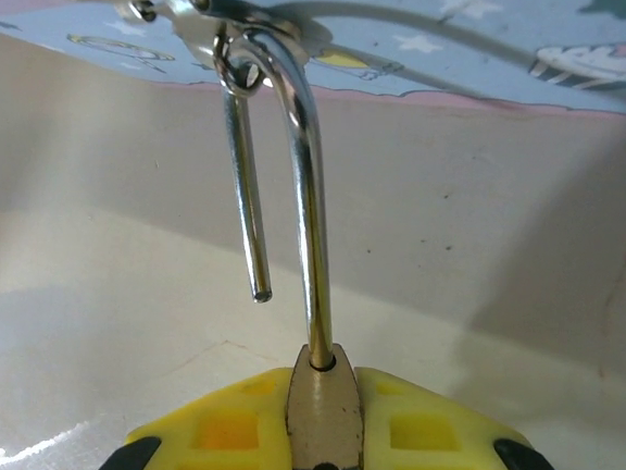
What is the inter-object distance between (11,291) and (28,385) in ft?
0.15

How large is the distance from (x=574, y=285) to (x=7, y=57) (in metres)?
0.25

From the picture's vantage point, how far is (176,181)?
0.459 ft

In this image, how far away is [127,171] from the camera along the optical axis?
154 millimetres

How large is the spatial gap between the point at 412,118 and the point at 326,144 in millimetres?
23

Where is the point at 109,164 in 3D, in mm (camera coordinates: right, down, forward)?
(-76, -26, 161)

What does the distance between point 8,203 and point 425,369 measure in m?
0.21

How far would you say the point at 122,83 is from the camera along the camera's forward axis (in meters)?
0.15

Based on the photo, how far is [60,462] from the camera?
185 mm

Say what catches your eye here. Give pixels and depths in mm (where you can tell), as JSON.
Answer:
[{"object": "silver shackle", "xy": [307, 190]}, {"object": "brass padlock", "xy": [324, 395], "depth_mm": 73}, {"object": "pastel cartoon box", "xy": [488, 38]}]

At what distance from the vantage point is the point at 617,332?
0.246 ft

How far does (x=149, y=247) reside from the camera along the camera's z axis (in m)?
0.15

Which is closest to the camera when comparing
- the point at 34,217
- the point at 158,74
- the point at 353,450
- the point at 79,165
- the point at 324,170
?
the point at 353,450

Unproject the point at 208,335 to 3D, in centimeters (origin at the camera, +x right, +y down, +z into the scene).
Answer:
(-3.3, 3.1, 13.3)

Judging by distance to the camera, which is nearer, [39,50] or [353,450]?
[353,450]

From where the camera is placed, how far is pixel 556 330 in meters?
0.08

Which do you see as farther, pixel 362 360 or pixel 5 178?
pixel 5 178

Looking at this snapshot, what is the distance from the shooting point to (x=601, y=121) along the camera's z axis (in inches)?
2.98
